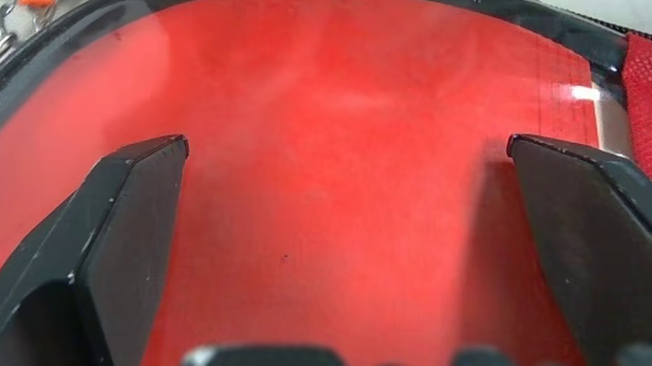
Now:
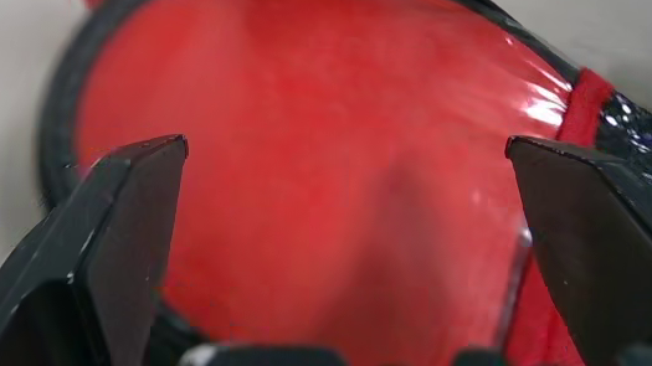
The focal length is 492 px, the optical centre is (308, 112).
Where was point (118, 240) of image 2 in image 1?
on the gripper
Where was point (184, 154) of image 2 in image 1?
on the gripper
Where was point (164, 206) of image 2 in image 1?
on the gripper
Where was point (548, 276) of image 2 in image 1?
on the gripper
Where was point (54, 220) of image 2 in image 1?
on the gripper
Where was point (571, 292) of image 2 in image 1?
on the gripper
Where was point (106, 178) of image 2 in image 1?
on the gripper
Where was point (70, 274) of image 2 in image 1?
on the gripper
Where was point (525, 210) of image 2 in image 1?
on the gripper
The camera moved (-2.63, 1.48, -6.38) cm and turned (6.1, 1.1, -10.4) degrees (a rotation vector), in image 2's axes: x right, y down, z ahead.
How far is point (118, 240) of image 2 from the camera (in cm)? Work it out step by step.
In image 1: it moves with the camera, so can't triangulate
Estimated depth ~ 6.8 cm
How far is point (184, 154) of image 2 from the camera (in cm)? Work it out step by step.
In image 1: it moves with the camera, so can't triangulate
Estimated depth ~ 10.3 cm
